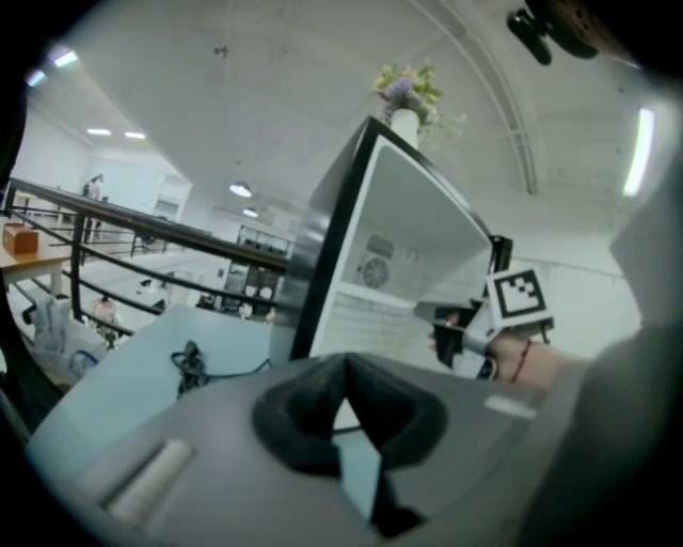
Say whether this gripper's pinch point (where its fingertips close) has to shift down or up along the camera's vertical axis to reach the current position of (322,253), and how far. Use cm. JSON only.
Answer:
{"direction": "up", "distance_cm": 7.4}

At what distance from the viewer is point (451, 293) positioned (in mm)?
377

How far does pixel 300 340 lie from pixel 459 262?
16.91 inches

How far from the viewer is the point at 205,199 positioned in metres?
3.424

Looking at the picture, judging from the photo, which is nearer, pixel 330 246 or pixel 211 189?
pixel 330 246

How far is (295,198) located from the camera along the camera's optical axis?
12.990ft

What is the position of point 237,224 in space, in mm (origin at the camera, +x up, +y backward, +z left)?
(1466, -4089, 3081)

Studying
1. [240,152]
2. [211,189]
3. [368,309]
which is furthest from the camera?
[211,189]

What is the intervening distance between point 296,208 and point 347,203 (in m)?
4.707

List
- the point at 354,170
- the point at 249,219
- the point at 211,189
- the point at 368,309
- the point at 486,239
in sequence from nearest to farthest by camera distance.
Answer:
the point at 354,170 < the point at 486,239 < the point at 368,309 < the point at 211,189 < the point at 249,219

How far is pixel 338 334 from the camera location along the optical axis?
40.7 cm

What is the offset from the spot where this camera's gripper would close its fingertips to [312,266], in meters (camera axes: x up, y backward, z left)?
(0.062, -0.052, 0.039)

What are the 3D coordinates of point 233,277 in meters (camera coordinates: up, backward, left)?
(-0.061, -3.887, 2.995)

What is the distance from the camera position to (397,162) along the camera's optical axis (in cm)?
18.6

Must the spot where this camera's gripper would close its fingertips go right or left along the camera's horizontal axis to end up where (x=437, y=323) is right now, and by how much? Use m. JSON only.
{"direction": "right", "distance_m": 0.127}

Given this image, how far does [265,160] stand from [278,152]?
15.80 inches

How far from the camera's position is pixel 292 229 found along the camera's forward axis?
177.36 inches

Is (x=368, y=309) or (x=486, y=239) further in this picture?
(x=368, y=309)

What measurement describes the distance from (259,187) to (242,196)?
0.524 meters

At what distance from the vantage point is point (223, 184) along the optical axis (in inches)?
124.27

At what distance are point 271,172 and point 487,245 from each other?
4179mm

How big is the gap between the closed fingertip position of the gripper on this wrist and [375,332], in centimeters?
37.5

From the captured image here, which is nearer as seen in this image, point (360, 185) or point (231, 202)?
point (360, 185)

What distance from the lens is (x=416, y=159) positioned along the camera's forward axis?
182mm

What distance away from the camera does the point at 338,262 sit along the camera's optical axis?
159 mm

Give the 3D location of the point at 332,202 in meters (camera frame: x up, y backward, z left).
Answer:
(0.078, -0.163, 0.011)

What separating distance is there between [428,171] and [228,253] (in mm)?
721
